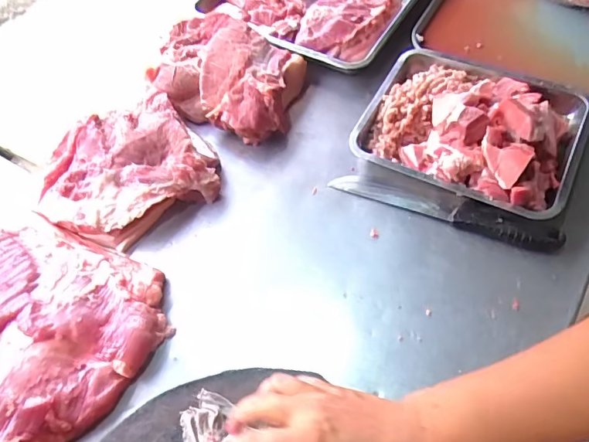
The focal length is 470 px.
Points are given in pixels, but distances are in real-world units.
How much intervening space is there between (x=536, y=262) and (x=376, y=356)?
25.0 centimetres

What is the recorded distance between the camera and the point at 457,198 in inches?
26.30

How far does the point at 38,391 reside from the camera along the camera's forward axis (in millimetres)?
536

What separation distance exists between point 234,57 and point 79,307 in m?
0.450

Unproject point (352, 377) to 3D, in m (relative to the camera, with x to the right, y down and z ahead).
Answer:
(0.070, 0.189, 0.570)

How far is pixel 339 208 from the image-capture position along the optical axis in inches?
27.27

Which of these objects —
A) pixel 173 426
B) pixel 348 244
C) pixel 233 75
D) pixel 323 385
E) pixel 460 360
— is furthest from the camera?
pixel 233 75

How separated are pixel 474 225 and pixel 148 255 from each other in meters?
0.457

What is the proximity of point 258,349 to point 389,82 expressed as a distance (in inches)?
18.89

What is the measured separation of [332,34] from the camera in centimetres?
83.8

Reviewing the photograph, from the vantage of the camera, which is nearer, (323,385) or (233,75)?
(323,385)

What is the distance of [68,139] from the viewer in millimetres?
722

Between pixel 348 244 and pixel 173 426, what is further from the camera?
pixel 348 244

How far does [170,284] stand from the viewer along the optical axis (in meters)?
0.651

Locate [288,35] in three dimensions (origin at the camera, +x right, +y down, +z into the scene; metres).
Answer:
(-0.011, -0.342, 0.868)

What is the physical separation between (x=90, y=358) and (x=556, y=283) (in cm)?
59.0

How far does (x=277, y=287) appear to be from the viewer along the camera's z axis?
63.2 centimetres

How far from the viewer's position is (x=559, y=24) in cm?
96.8

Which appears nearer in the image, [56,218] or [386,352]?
[386,352]

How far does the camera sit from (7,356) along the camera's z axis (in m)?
0.557

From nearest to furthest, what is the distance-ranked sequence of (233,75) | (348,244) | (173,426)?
(173,426) < (348,244) < (233,75)

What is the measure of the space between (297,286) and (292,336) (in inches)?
2.59

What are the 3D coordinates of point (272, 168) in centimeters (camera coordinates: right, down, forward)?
(-3.5, -8.3, 75.1)
